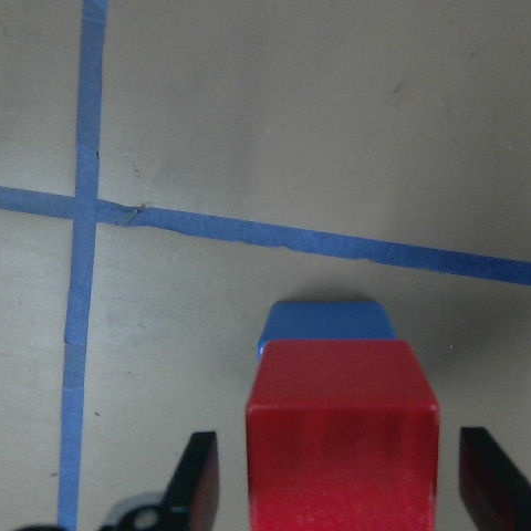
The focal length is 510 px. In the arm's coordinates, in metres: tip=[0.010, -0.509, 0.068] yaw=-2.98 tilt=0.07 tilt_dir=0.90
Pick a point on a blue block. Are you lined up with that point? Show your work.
Blue block: pixel (292, 320)
Going straight down, the gripper lands at: (337, 454)
Error right in the picture ≈ -0.016 m
Error up in the picture ≈ 0.031 m
Picture right, in the arm's axes = (cos(yaw), sin(yaw)) = (cos(-2.98), sin(-2.98)) = (-0.987, -0.161)
Picture up, in the arm's axes = (-sin(yaw), cos(yaw)) = (0.161, -0.987)
Move = error right × picture right + error up × picture up = -0.016 × (-0.987, -0.161) + 0.031 × (0.161, -0.987) = (0.021, -0.028) m
Target = tip + move = (0.010, -0.509) + (0.021, -0.028) = (0.031, -0.537) m
Length of the move = √(0.021² + (-0.028)²) = 0.035 m
Lined up (within 0.02 m)? 0.035 ≥ 0.02, so no
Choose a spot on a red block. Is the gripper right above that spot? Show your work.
Red block: pixel (344, 412)
Going straight down, the gripper lands at: (337, 454)
Error right in the picture ≈ 0.001 m
Error up in the picture ≈ 0.025 m
Picture right, in the arm's axes = (cos(yaw), sin(yaw)) = (cos(-2.98), sin(-2.98)) = (-0.987, -0.161)
Picture up, in the arm's axes = (-sin(yaw), cos(yaw)) = (0.161, -0.987)
Move = error right × picture right + error up × picture up = 0.001 × (-0.987, -0.161) + 0.025 × (0.161, -0.987) = (0.003, -0.025) m
Target = tip + move = (0.010, -0.509) + (0.003, -0.025) = (0.013, -0.534) m
Length of the move = √(0.003² + (-0.025)²) = 0.025 m
Lined up (within 0.02 m)? 0.025 ≥ 0.02, so no
